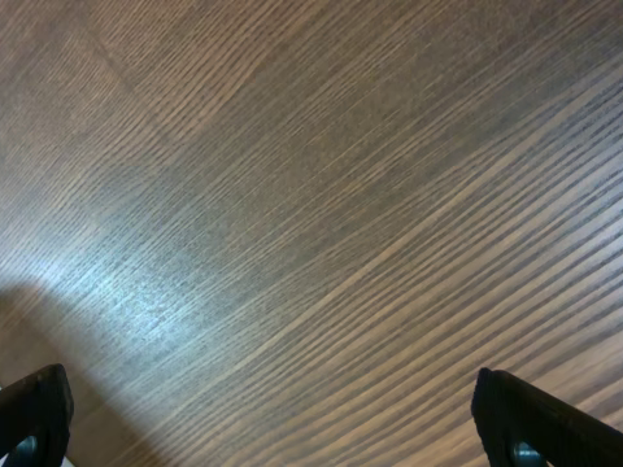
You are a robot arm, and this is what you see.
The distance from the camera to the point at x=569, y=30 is 0.204 metres.
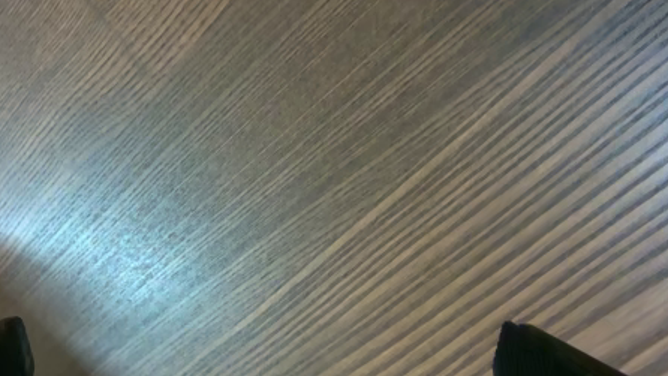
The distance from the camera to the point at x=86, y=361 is 0.284 metres.
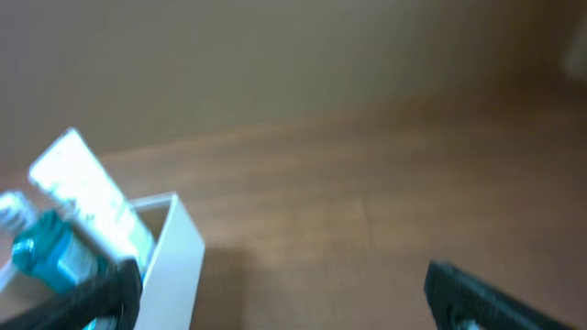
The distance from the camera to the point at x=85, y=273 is 0.352 metres.
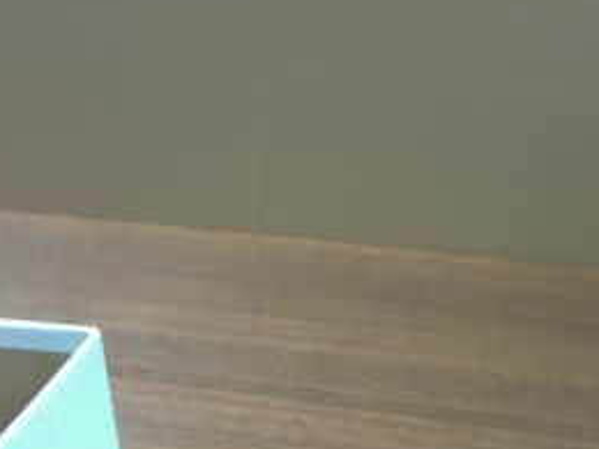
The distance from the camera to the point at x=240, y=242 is 0.647 metres.
